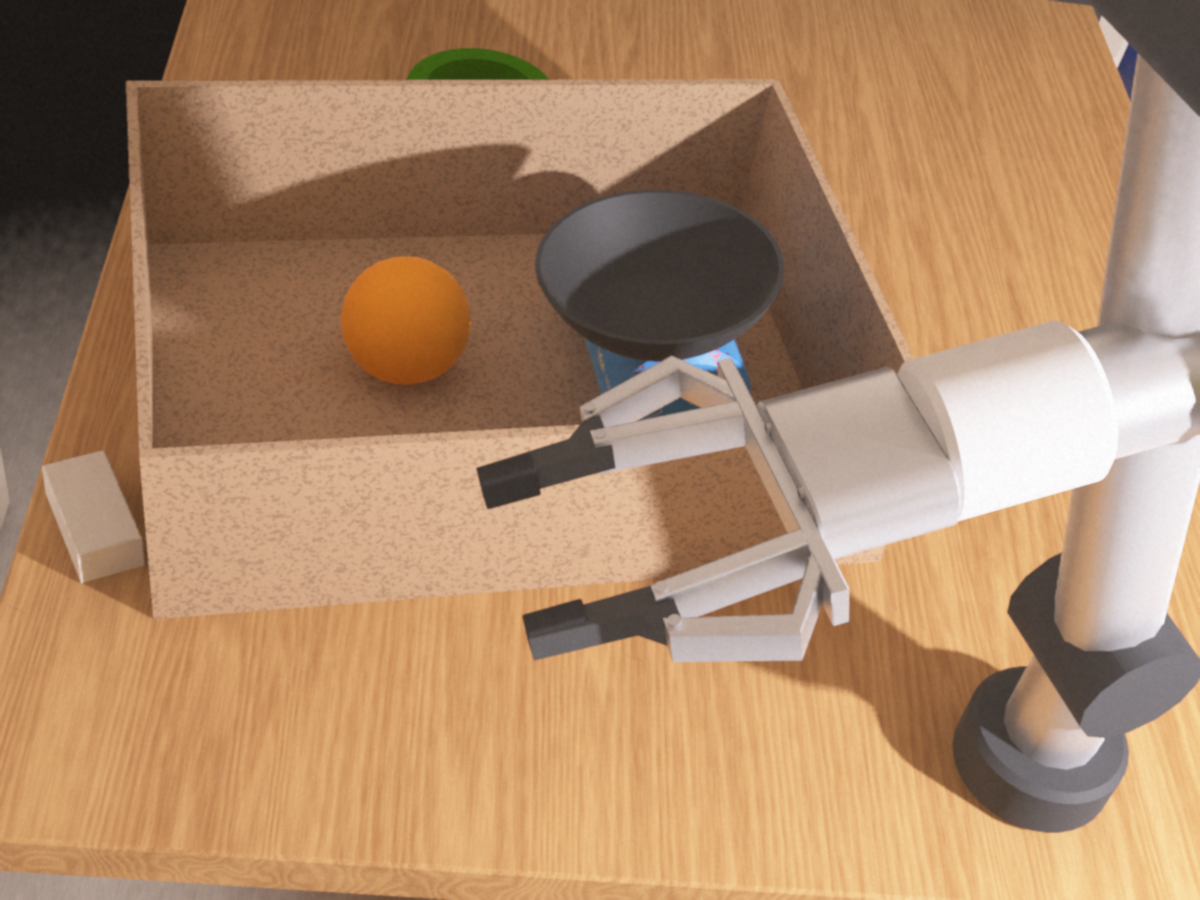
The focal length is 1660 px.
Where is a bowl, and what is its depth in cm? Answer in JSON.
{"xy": [659, 273], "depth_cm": 95.3}
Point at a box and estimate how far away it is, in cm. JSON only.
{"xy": [93, 516], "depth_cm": 85.9}
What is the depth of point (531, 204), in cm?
108.2
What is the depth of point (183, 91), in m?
0.966
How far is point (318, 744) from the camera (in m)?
0.810
